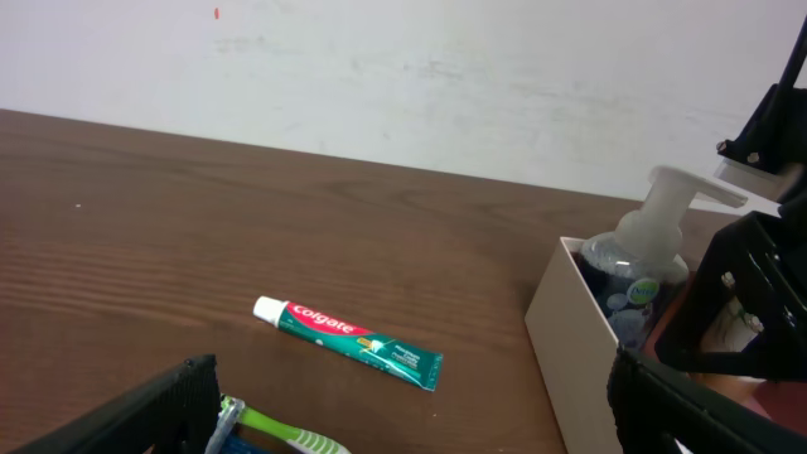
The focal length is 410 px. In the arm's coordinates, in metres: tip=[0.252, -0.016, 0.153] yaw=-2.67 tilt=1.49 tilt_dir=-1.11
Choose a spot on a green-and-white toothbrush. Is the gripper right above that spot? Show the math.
Green-and-white toothbrush: at (250, 416)
Where the gripper would land: below the picture
Error right in the picture ~ -0.062 m
Error up in the picture ~ 0.083 m
Picture right, in the arm's axes = (cos(yaw), sin(yaw)) = (cos(-2.67), sin(-2.67)) = (-0.891, -0.454)
Picture up, in the arm's axes = (-sin(yaw), cos(yaw)) = (0.454, -0.891)
Move = error right * picture right + error up * picture up = -0.062 * (-0.891, -0.454) + 0.083 * (0.454, -0.891) = (0.093, -0.046) m
Target = tip + move = (0.252, -0.016) + (0.093, -0.046) = (0.345, -0.062) m
Length of the move = sqrt(0.093**2 + (-0.046)**2) = 0.104 m
Lined up (within 0.02 m)? 0.104 >= 0.02, so no
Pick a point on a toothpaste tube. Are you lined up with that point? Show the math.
Toothpaste tube: at (410, 363)
Where the gripper would land: below the picture
Error right in the picture ~ 0.034 m
Error up in the picture ~ 0.137 m
Picture right, in the arm's axes = (cos(yaw), sin(yaw)) = (cos(-2.67), sin(-2.67)) = (-0.891, -0.454)
Picture up, in the arm's axes = (-sin(yaw), cos(yaw)) = (0.454, -0.891)
Move = error right * picture right + error up * picture up = 0.034 * (-0.891, -0.454) + 0.137 * (0.454, -0.891) = (0.032, -0.138) m
Target = tip + move = (0.252, -0.016) + (0.032, -0.138) = (0.284, -0.154) m
Length of the move = sqrt(0.032**2 + (-0.138)**2) = 0.142 m
Lined up (within 0.02 m)? 0.142 >= 0.02, so no
